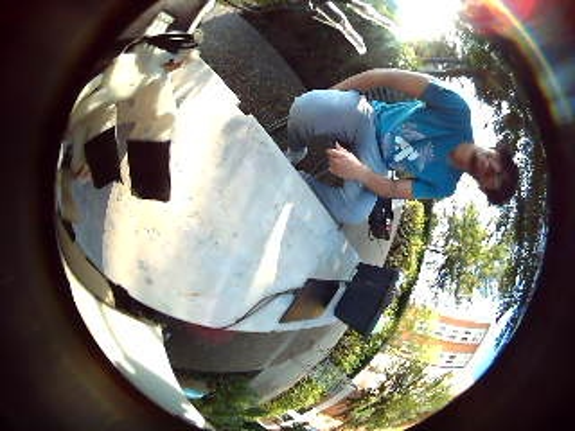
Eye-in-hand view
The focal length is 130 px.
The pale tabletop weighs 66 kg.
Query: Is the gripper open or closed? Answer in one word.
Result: Open
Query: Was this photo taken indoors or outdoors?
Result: It was taken outdoors, in bright sunlight.
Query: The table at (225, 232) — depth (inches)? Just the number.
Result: 11.8
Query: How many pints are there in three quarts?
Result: There are 6 pints in three quarts.
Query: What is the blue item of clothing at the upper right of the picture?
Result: A T-shirt
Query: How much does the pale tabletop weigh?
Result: The pale tabletop weighs 66 kg.
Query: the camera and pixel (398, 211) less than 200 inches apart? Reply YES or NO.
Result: YES.
